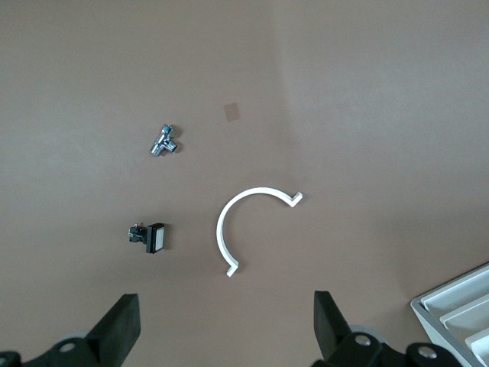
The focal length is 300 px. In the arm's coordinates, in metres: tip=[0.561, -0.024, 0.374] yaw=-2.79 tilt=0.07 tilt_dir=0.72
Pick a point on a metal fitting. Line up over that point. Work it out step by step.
Metal fitting: at (163, 140)
Spot straight below the gripper: (254, 197)
Gap right in the image ≈ -0.160 m
Gap up in the image ≈ 0.107 m
Image right, in the arm's axes = (cos(yaw), sin(yaw)) = (cos(-2.79), sin(-2.79)) = (-0.939, -0.344)
Image up, in the arm's axes = (-sin(yaw), cos(yaw)) = (0.344, -0.939)
Move = gap right × image right + gap up × image up = -0.160 × (-0.939, -0.344) + 0.107 × (0.344, -0.939) = (0.187, -0.045) m
Target = tip + move = (0.561, -0.024) + (0.187, -0.045) = (0.748, -0.069) m
Distance to move = √(0.187² + (-0.045)²) = 0.192 m
Lined up to begin with (within 0.02 m)? 0.192 ≥ 0.02, so no
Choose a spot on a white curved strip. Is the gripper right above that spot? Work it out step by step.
White curved strip: at (220, 228)
Spot straight below the gripper: (254, 197)
Gap right in the image ≈ -0.061 m
Gap up in the image ≈ -0.054 m
Image right, in the arm's axes = (cos(yaw), sin(yaw)) = (cos(-2.79), sin(-2.79)) = (-0.939, -0.344)
Image up, in the arm's axes = (-sin(yaw), cos(yaw)) = (0.344, -0.939)
Move = gap right × image right + gap up × image up = -0.061 × (-0.939, -0.344) + (-0.054) × (0.344, -0.939) = (0.039, 0.072) m
Target = tip + move = (0.561, -0.024) + (0.039, 0.072) = (0.600, 0.048) m
Distance to move = √(0.039² + 0.072²) = 0.082 m
Lined up (within 0.02 m)? 0.082 ≥ 0.02, so no
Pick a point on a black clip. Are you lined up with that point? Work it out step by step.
Black clip: at (150, 237)
Spot straight below the gripper: (254, 197)
Gap right in the image ≈ -0.187 m
Gap up in the image ≈ -0.066 m
Image right, in the arm's axes = (cos(yaw), sin(yaw)) = (cos(-2.79), sin(-2.79)) = (-0.939, -0.344)
Image up, in the arm's axes = (-sin(yaw), cos(yaw)) = (0.344, -0.939)
Move = gap right × image right + gap up × image up = -0.187 × (-0.939, -0.344) + (-0.066) × (0.344, -0.939) = (0.153, 0.126) m
Target = tip + move = (0.561, -0.024) + (0.153, 0.126) = (0.714, 0.102) m
Distance to move = √(0.153² + 0.126²) = 0.198 m
Lined up (within 0.02 m)? 0.198 ≥ 0.02, so no
